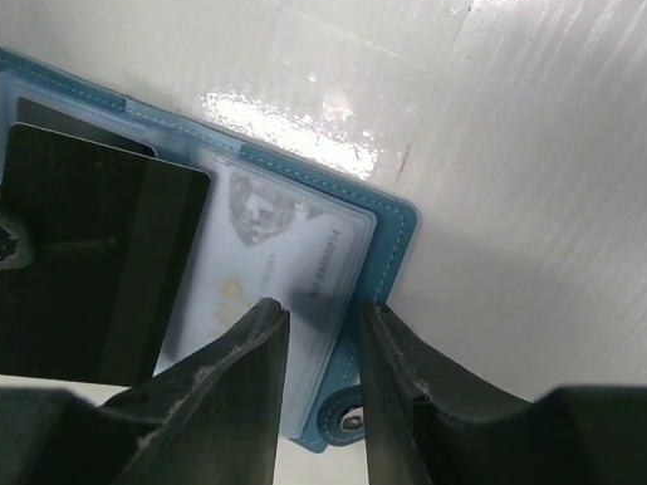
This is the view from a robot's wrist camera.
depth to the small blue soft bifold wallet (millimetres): 152
